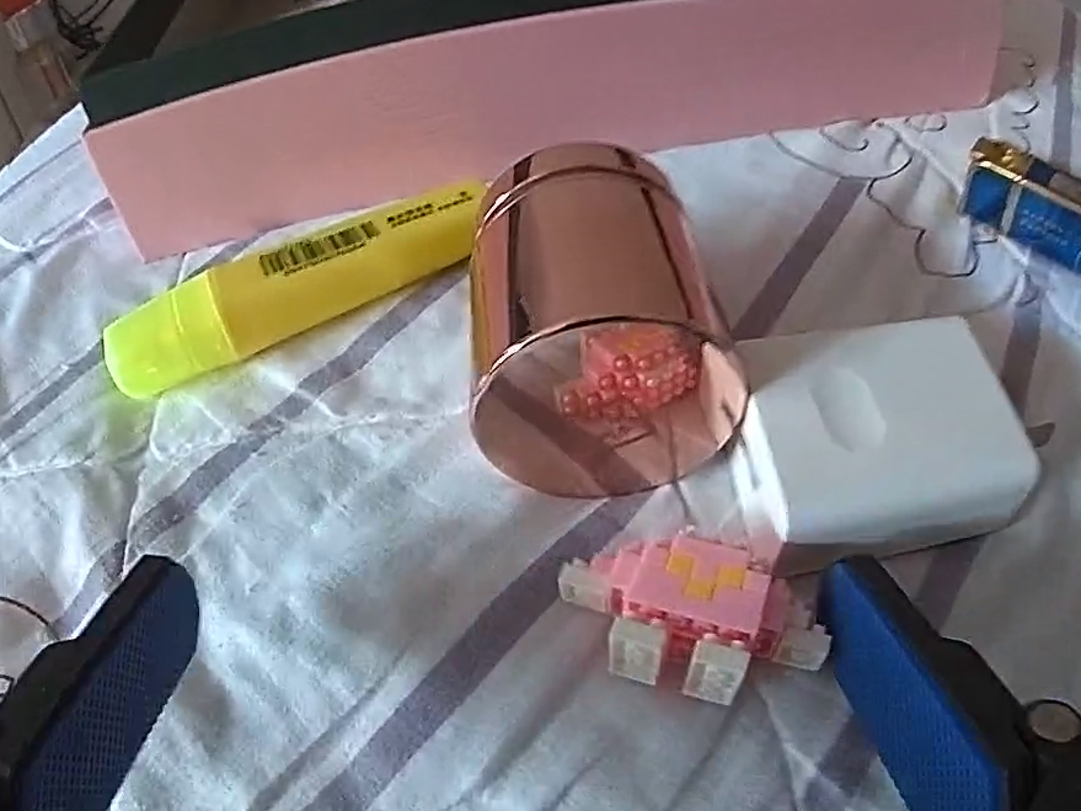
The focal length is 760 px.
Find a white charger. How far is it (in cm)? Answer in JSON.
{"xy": [877, 442], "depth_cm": 11.2}
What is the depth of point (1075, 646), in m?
0.095
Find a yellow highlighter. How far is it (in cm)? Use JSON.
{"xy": [296, 286], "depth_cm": 16.8}
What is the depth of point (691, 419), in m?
0.124
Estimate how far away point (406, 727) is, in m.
0.107
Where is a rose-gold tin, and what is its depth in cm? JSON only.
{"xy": [604, 358], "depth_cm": 11.5}
